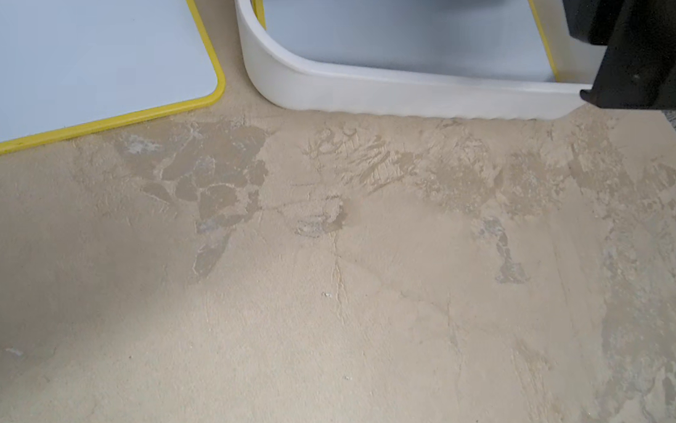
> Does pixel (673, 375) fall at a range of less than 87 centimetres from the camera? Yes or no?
yes
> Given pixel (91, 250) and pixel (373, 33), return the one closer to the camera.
pixel (91, 250)
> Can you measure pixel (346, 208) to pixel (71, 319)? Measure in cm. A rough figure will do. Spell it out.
nineteen centimetres
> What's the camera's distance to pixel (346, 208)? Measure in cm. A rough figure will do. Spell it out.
thirty-two centimetres
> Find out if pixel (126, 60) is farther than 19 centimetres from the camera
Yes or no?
yes
